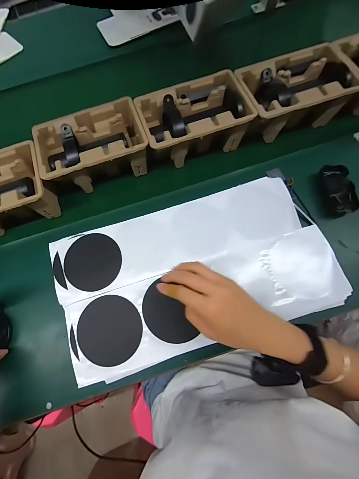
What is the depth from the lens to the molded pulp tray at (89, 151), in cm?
51.3
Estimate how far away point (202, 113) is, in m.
0.462
